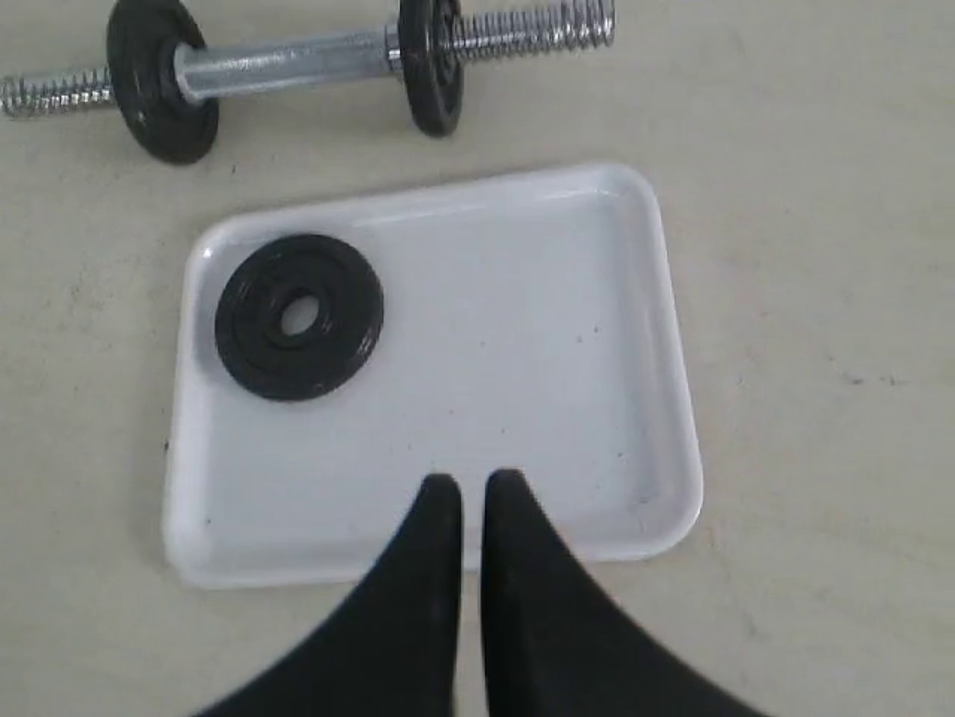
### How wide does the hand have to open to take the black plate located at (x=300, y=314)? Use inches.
3.7 in.

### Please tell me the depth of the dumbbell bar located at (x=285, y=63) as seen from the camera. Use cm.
40.8 cm.

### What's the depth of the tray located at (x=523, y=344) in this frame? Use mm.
381 mm.

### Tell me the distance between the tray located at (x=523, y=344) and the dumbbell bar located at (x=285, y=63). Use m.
0.203 m.

